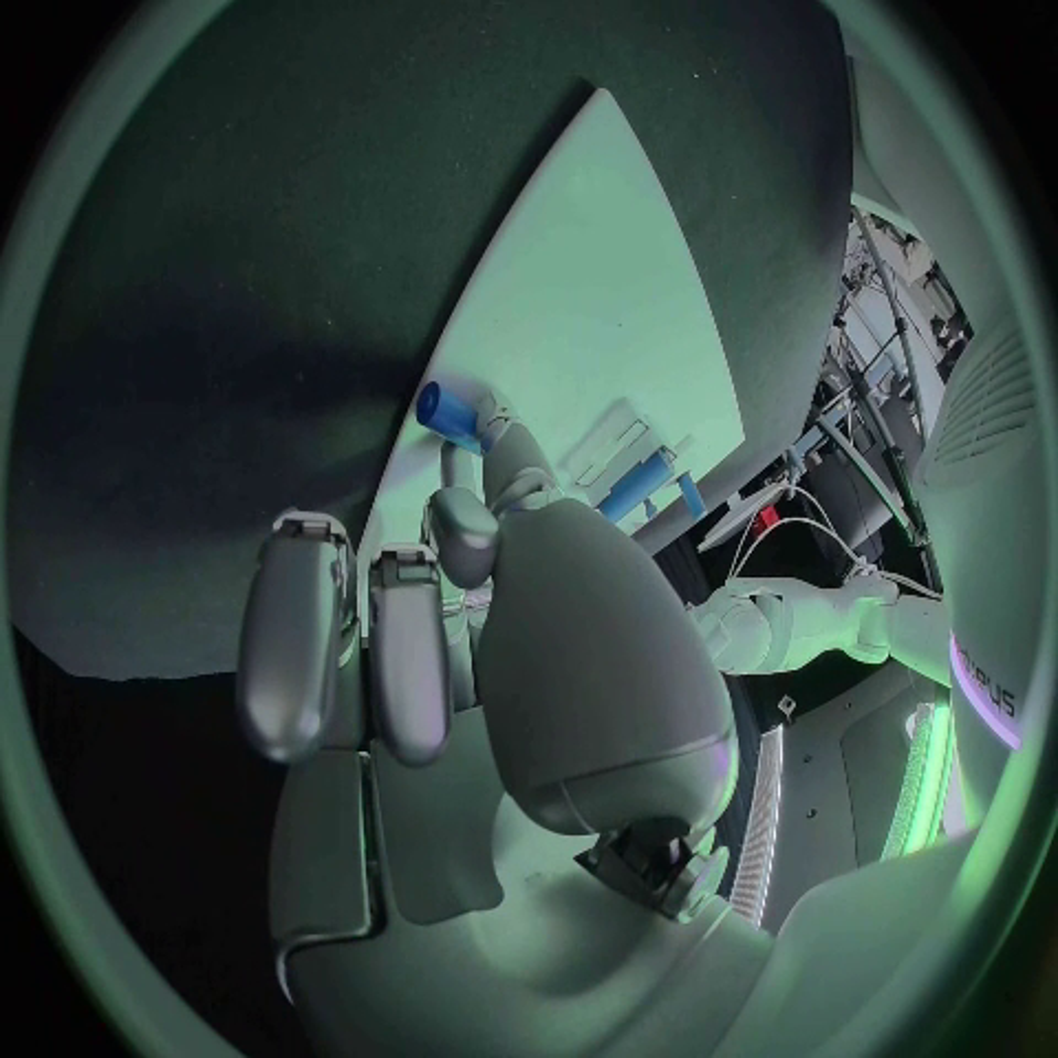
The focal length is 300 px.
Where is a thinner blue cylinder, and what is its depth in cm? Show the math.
Location: (439, 408)
Edges: (419, 397), (475, 433)
Size in the image = √((475 - 419)² + (433 - 397)²) = 67 px
Real size ≈ 2.5 cm
Distance from the camera = focal length · real size / size in the image = 300 · 2.5 / 67 = 11.2 cm
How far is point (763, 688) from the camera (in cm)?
214.4
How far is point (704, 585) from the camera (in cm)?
230.5
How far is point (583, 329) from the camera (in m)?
0.112
